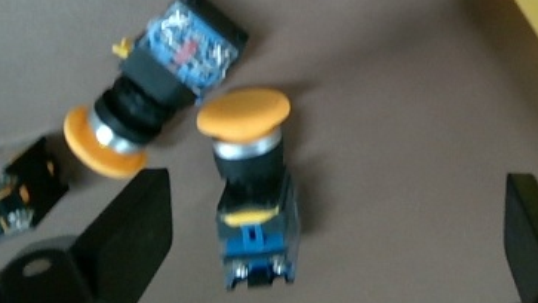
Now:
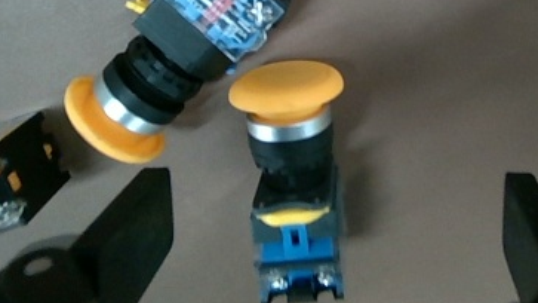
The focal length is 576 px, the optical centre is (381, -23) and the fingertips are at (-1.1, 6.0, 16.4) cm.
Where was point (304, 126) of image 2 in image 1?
[258, 145]
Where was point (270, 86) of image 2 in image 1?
[229, 114]
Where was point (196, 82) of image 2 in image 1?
[170, 111]
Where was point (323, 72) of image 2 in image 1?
[273, 100]
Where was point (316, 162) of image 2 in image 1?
[268, 173]
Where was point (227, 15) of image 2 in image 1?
[193, 58]
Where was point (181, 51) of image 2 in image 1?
[156, 87]
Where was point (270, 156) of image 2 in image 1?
[231, 170]
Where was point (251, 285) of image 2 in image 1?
[218, 274]
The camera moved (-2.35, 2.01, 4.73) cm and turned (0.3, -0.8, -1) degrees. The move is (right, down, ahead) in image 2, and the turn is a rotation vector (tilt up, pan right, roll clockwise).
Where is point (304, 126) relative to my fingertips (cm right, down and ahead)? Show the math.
In image 1: (258, 145)
Lens distortion: small
Without the rotation = (258, 145) rotated by (-0.3, 0.8, 1) degrees = (263, 146)
Parallax in x = 263 − 304 = -41 px
Pixels from centre = 263 − 381 = -118 px
Depth = (focal length × move right − pixels from centre × move ahead) / parallax = (576 × (-2.35) − (-118) × 4.73) / (-41) = (-1353.6 − (-558.14)) / (-41) = -795.46 / (-41) = 19.4 cm
Right of the camera = (x − centre x) × depth / focal length = (304 − 381) × 19.4 / 576 = -2.6 cm
Down from the camera = (y − centre y) × depth / focal length = (126 − (-23)) × 19.4 / 576 = 5.0 cm
Offset = (right, down, depth) − fingertips = (-2.6, 5.0, 19.4) − (-1.1, 6.0, 16.4) = (-1.5, -1.0, 3.0) cm
Between the fingers? no
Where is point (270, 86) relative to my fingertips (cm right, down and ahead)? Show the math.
In image 1: (229, 114)
Lens distortion: small
Without the rotation = (229, 114) rotated by (-0.3, 0.8, 1) degrees = (235, 114)
Parallax in x = 235 − 270 = -35 px
Pixels from centre = 235 − 381 = -146 px
Depth = (focal length × move right − pixels from centre × move ahead) / parallax = (576 × (-2.35) − (-146) × 4.73) / (-35) = (-1353.6 − (-690.58)) / (-35) = -663.02 / (-35) = 18.9 cm
Right of the camera = (x − centre x) × depth / focal length = (270 − 381) × 18.9 / 576 = -3.6 cm
Down from the camera = (y − centre y) × depth / focal length = (86 − (-23)) × 18.9 / 576 = 3.6 cm
Offset = (right, down, depth) − fingertips = (-3.6, 3.6, 18.9) − (-1.1, 6.0, 16.4) = (-2.5, -2.4, 2.5) cm
Between the fingers? no
